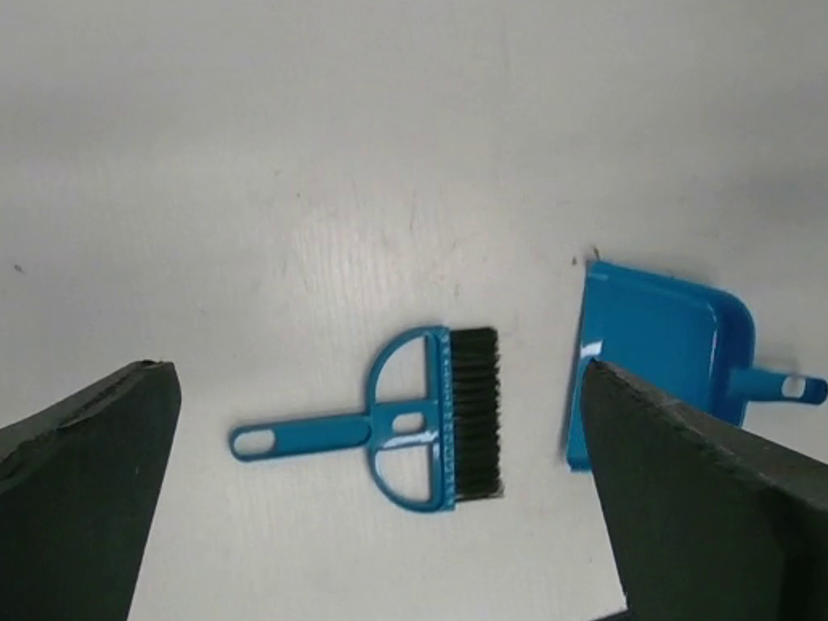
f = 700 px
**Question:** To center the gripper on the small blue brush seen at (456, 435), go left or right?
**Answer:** right

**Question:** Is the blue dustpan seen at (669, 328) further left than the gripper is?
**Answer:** no

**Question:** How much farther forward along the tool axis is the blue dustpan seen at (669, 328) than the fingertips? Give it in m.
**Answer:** 0.183 m

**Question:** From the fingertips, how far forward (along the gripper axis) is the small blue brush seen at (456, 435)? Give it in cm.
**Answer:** 11.1 cm

